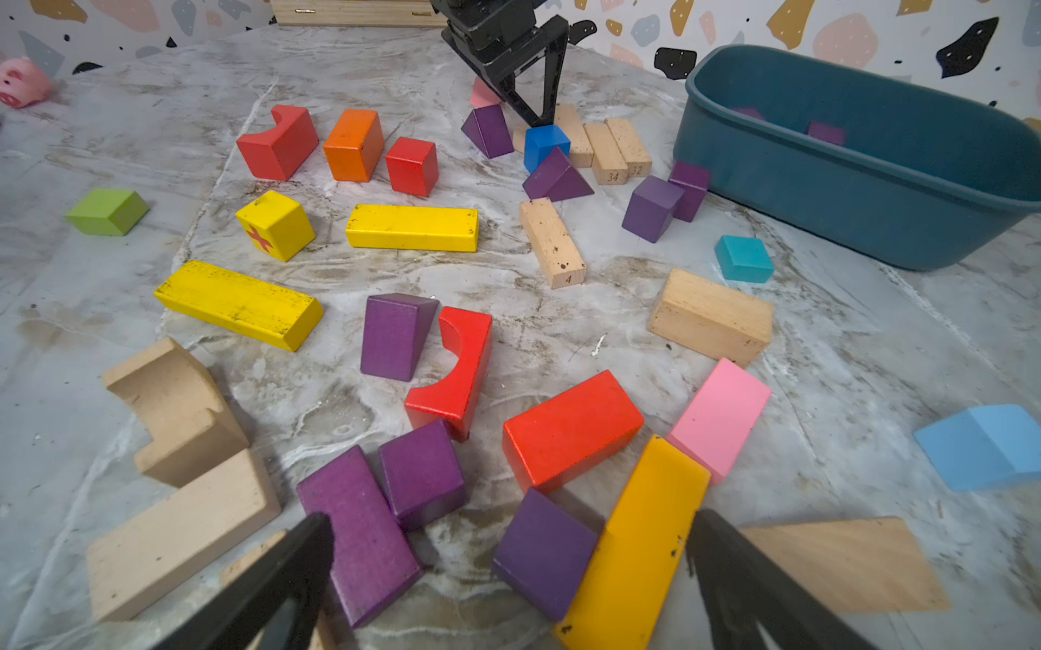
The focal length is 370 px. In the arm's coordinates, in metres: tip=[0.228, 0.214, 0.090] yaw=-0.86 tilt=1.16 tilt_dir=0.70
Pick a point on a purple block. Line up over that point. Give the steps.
Purple block: pixel (544, 554)
Going straight down, the gripper lands at: (511, 562)
Error right in the image ≈ 0.013 m
Error up in the image ≈ 0.002 m
Image right, in the arm's axes = (cos(yaw), sin(yaw)) = (cos(-0.86), sin(-0.86)) = (0.652, -0.758)
Image up, in the arm's axes = (-sin(yaw), cos(yaw)) = (0.758, 0.652)
Move = error right × image right + error up × image up = 0.013 × (0.652, -0.758) + 0.002 × (0.758, 0.652) = (0.010, -0.009) m
New position = tip + move = (0.228, 0.214) + (0.010, -0.009) = (0.238, 0.205) m
Distance to move = √(0.010² + (-0.009)²) = 0.013 m
Already lined up (within 0.02 m)? 0.013 < 0.02, so yes
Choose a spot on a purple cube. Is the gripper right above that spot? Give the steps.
Purple cube: pixel (421, 472)
Going straight down, the gripper lands at: (511, 562)
Error right in the image ≈ -0.036 m
Error up in the image ≈ 0.028 m
Image right, in the arm's axes = (cos(yaw), sin(yaw)) = (cos(-0.86), sin(-0.86)) = (0.652, -0.758)
Image up, in the arm's axes = (-sin(yaw), cos(yaw)) = (0.758, 0.652)
Move = error right × image right + error up × image up = -0.036 × (0.652, -0.758) + 0.028 × (0.758, 0.652) = (-0.002, 0.046) m
New position = tip + move = (0.228, 0.214) + (-0.002, 0.046) = (0.226, 0.260) m
Distance to move = √((-0.002)² + 0.046²) = 0.046 m
Lined up (within 0.02 m)? 0.046 ≥ 0.02, so no
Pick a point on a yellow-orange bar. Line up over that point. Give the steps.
Yellow-orange bar: pixel (635, 541)
Going straight down, the gripper lands at: (511, 562)
Error right in the image ≈ 0.051 m
Error up in the image ≈ 0.010 m
Image right, in the arm's axes = (cos(yaw), sin(yaw)) = (cos(-0.86), sin(-0.86)) = (0.652, -0.758)
Image up, in the arm's axes = (-sin(yaw), cos(yaw)) = (0.758, 0.652)
Move = error right × image right + error up × image up = 0.051 × (0.652, -0.758) + 0.010 × (0.758, 0.652) = (0.041, -0.032) m
New position = tip + move = (0.228, 0.214) + (0.041, -0.032) = (0.269, 0.182) m
Distance to move = √(0.041² + (-0.032)²) = 0.052 m
Already lined up (within 0.02 m)? 0.052 ≥ 0.02, so no
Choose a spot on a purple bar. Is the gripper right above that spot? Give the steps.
Purple bar: pixel (359, 533)
Going straight down, the gripper lands at: (511, 562)
Error right in the image ≈ -0.060 m
Error up in the image ≈ 0.010 m
Image right, in the arm's axes = (cos(yaw), sin(yaw)) = (cos(-0.86), sin(-0.86)) = (0.652, -0.758)
Image up, in the arm's axes = (-sin(yaw), cos(yaw)) = (0.758, 0.652)
Move = error right × image right + error up × image up = -0.060 × (0.652, -0.758) + 0.010 × (0.758, 0.652) = (-0.032, 0.052) m
New position = tip + move = (0.228, 0.214) + (-0.032, 0.052) = (0.196, 0.266) m
Distance to move = √((-0.032)² + 0.052²) = 0.061 m
Lined up (within 0.02 m)? 0.061 ≥ 0.02, so no
